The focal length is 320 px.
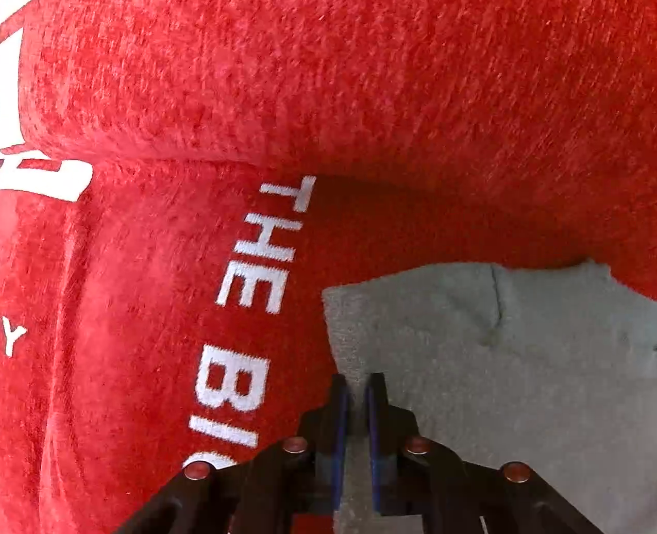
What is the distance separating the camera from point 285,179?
20.8 cm

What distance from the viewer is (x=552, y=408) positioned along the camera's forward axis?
0.132m

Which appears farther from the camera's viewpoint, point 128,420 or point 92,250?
point 92,250

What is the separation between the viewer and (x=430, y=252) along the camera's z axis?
19.0cm

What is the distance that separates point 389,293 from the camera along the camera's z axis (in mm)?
159

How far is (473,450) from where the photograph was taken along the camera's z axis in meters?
0.120

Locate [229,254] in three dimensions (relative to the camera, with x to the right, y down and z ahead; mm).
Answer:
(-60, -8, 185)

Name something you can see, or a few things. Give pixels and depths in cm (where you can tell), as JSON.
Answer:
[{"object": "red plush cover", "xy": [356, 78]}, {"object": "small grey knit garment", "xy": [510, 387], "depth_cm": 13.6}]

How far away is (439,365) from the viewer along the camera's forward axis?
0.462 ft

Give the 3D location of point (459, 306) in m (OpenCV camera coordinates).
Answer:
(0.070, 0.021, 0.159)

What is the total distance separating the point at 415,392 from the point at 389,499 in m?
0.077

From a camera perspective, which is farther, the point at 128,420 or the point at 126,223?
the point at 126,223

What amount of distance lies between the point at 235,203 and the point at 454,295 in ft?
0.480

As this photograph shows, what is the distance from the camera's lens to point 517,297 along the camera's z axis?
0.539ft

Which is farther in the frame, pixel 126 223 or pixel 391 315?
pixel 126 223

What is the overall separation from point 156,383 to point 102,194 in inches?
6.44

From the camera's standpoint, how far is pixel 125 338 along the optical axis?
164 millimetres

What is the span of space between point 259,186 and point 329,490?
0.604ft
